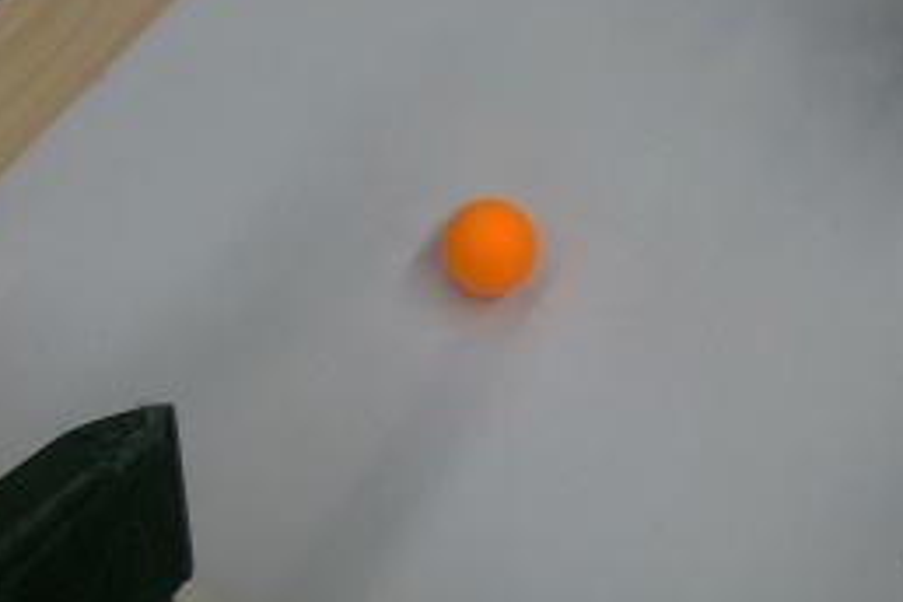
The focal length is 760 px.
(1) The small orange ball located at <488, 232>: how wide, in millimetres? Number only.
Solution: 39
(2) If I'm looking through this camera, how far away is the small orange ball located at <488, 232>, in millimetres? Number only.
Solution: 310
